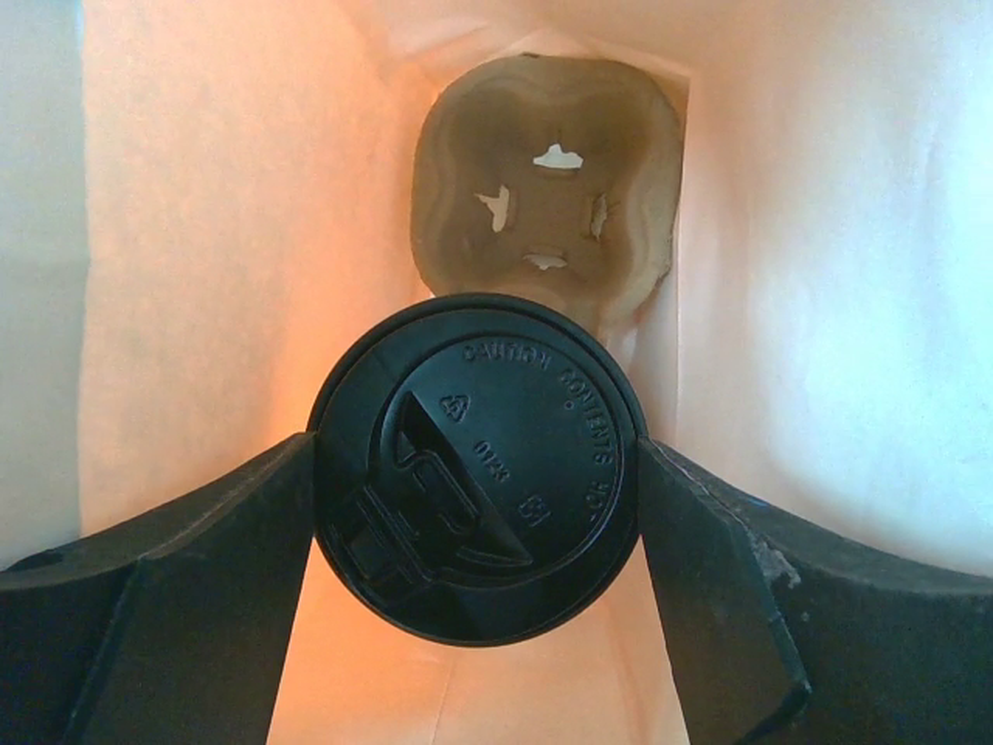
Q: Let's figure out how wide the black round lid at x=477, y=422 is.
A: My estimate is 2.9 inches.
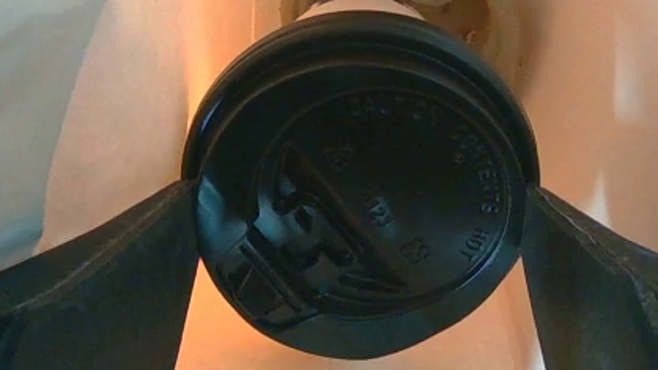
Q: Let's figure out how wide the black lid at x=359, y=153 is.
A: My estimate is 3.1 inches.
